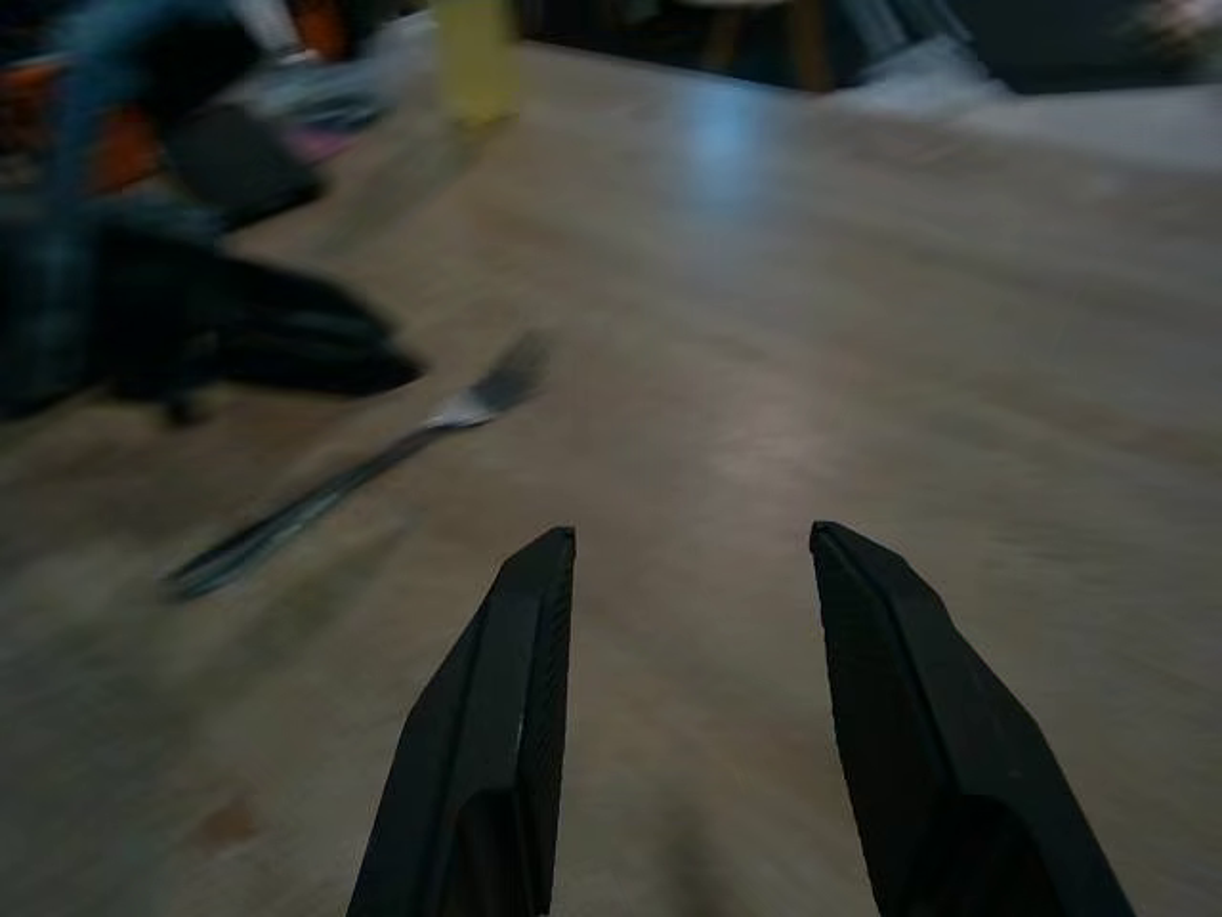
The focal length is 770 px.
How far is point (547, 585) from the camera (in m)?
0.087
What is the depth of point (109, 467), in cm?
30.0
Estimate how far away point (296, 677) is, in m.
0.233
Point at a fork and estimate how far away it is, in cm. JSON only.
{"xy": [510, 381], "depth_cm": 31.8}
